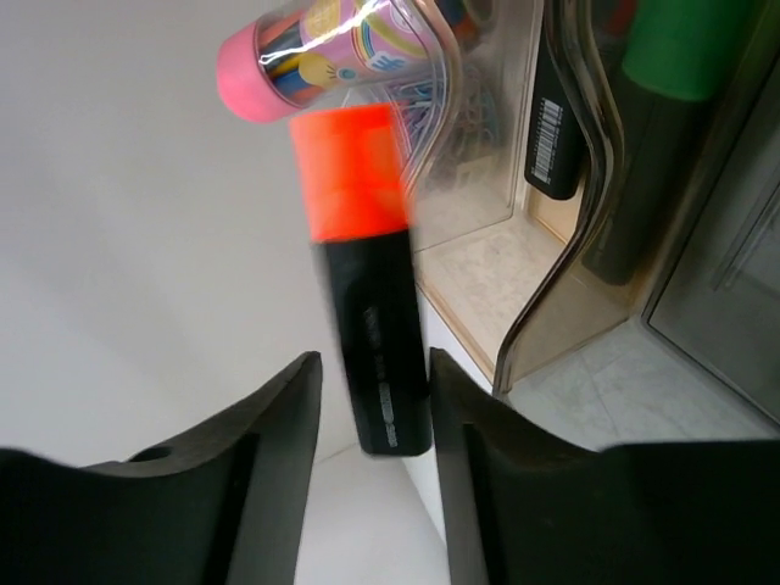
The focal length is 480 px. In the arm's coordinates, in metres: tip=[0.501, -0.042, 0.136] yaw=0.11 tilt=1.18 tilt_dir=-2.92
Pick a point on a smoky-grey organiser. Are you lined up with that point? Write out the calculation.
Smoky-grey organiser: pixel (573, 305)
Where the gripper would land if lowered vertically: (601, 272)
Offset right in the image ≈ 0.004 m
Offset up in the image ≈ -0.009 m
Image right, in the arm's axes = (cos(yaw), sin(yaw)) = (cos(0.11), sin(0.11)) = (0.994, 0.110)
Image up, in the arm's axes = (-sin(yaw), cos(yaw)) = (-0.110, 0.994)
Move = offset right · image right + offset up · image up = 0.004 · (0.994, 0.110) + (-0.009) · (-0.110, 0.994) = (0.005, -0.009) m
Goal = tip + move = (0.501, -0.042) + (0.005, -0.009) = (0.506, -0.051) m
Length of the move = √(0.005² + (-0.009)²) = 0.010 m
Lined up (within 0.02 m)? 0.010 < 0.02, so yes
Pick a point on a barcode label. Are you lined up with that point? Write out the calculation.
Barcode label: pixel (555, 134)
Where the gripper would land if lowered vertically: (601, 272)
Offset right in the image ≈ -0.041 m
Offset up in the image ≈ 0.029 m
Image right, in the arm's axes = (cos(yaw), sin(yaw)) = (cos(0.11), sin(0.11)) = (0.994, 0.110)
Image up, in the arm's axes = (-sin(yaw), cos(yaw)) = (-0.110, 0.994)
Move = offset right · image right + offset up · image up = -0.041 · (0.994, 0.110) + 0.029 · (-0.110, 0.994) = (-0.044, 0.024) m
Goal = tip + move = (0.501, -0.042) + (-0.044, 0.024) = (0.457, -0.018) m
Length of the move = √((-0.044)² + 0.024²) = 0.050 m
Lined up (within 0.02 m)? 0.050 ≥ 0.02, so no
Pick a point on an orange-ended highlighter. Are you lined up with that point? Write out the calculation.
Orange-ended highlighter: pixel (369, 329)
Where the gripper would land if lowered vertically: (601, 272)
Offset right in the image ≈ 0.005 m (measured in the arm's xy plane; from this camera angle, the point appears left of the landing spot)
Offset up in the image ≈ 0.027 m (measured in the arm's xy plane; from this camera angle, the point appears below the landing spot)
Image right, in the arm's axes = (cos(yaw), sin(yaw)) = (cos(0.11), sin(0.11)) = (0.994, 0.110)
Image up, in the arm's axes = (-sin(yaw), cos(yaw)) = (-0.110, 0.994)
Move = offset right · image right + offset up · image up = 0.005 · (0.994, 0.110) + 0.027 · (-0.110, 0.994) = (0.002, 0.027) m
Goal = tip + move = (0.501, -0.042) + (0.002, 0.027) = (0.503, -0.015) m
Length of the move = √(0.002² + 0.027²) = 0.027 m
Lined up (within 0.02 m)? 0.027 ≥ 0.02, so no
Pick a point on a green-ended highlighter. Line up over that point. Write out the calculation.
Green-ended highlighter: pixel (670, 110)
Where the gripper would land if lowered vertically: (601, 272)
Offset right in the image ≈ -0.005 m (measured in the arm's xy plane; from this camera angle, the point appears right of the landing spot)
Offset up in the image ≈ 0.061 m
Image right, in the arm's axes = (cos(yaw), sin(yaw)) = (cos(0.11), sin(0.11)) = (0.994, 0.110)
Image up, in the arm's axes = (-sin(yaw), cos(yaw)) = (-0.110, 0.994)
Move = offset right · image right + offset up · image up = -0.005 · (0.994, 0.110) + 0.061 · (-0.110, 0.994) = (-0.012, 0.060) m
Goal = tip + move = (0.501, -0.042) + (-0.012, 0.060) = (0.489, 0.018) m
Length of the move = √((-0.012)² + 0.060²) = 0.061 m
Lined up before the move (within 0.02 m)? 0.061 ≥ 0.02, so no
